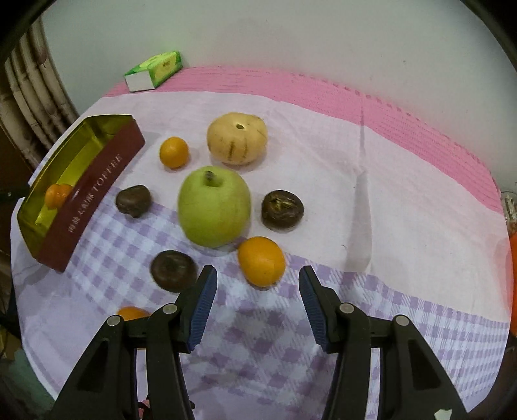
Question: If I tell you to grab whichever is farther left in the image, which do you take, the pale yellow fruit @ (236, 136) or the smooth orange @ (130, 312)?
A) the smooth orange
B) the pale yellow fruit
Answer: A

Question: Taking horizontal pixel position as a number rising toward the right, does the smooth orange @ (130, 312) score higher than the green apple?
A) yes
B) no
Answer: B

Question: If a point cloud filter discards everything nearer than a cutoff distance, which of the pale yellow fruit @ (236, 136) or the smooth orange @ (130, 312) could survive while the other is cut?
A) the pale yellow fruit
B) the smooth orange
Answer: A

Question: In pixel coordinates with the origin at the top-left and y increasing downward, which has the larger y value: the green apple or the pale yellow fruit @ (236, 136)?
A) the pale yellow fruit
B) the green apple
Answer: B

